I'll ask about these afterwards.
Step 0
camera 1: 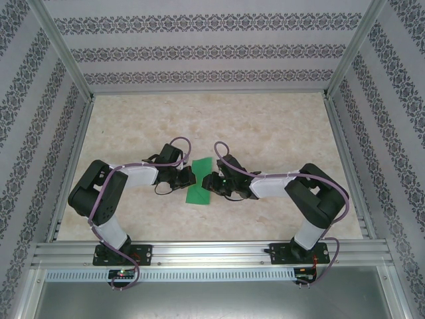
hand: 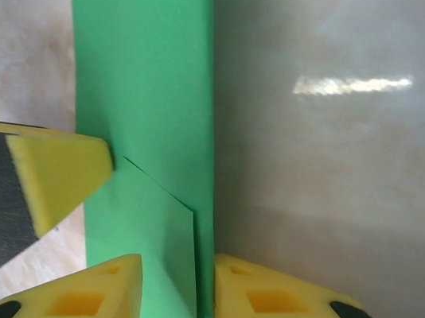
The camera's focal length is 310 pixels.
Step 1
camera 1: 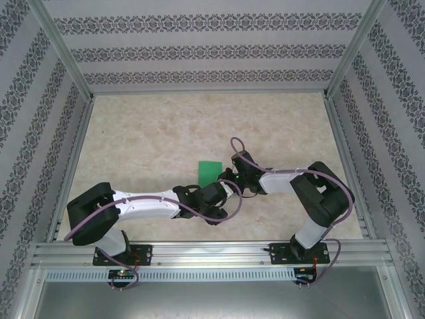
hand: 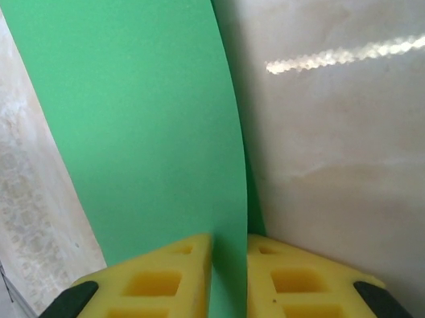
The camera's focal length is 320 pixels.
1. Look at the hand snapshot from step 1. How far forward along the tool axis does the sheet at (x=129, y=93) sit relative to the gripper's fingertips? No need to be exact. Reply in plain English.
The forward distance from the fingertips along the gripper's axis to the sheet at (x=129, y=93) is 33 mm.
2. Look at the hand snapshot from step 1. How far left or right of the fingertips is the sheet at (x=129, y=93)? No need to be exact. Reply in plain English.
The arm's lateral step to align the jaws with the sheet at (x=129, y=93) is 33 mm left.
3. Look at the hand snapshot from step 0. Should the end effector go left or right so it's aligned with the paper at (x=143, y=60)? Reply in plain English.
The lateral correction needed for the paper at (x=143, y=60) is to the left.
